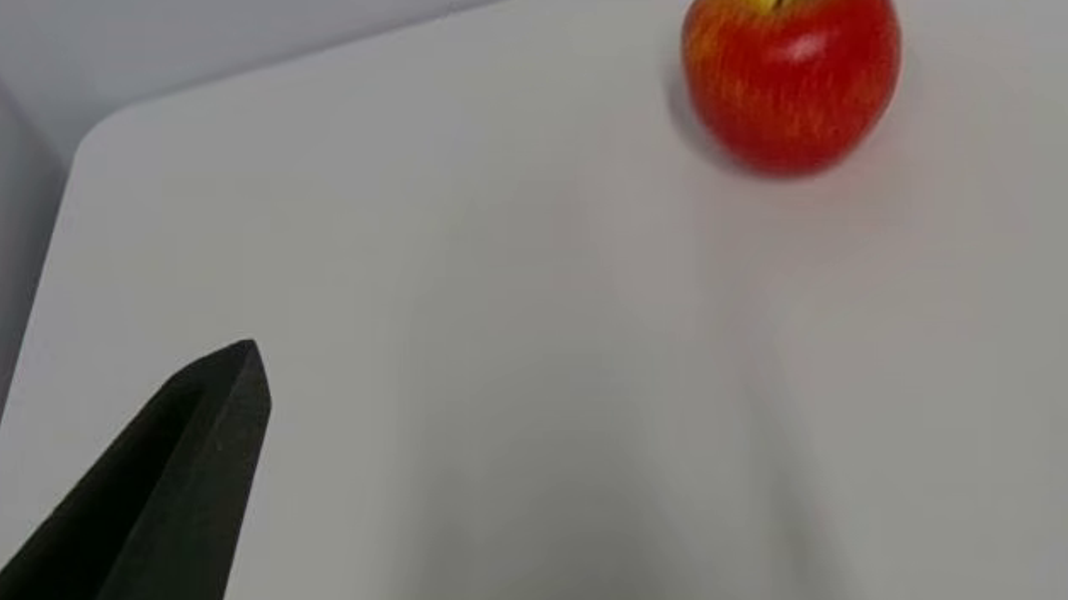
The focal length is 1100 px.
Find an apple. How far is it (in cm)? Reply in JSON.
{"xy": [793, 53], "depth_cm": 38.2}
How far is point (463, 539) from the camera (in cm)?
36.9
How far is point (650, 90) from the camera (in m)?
0.49
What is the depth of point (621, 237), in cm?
43.7
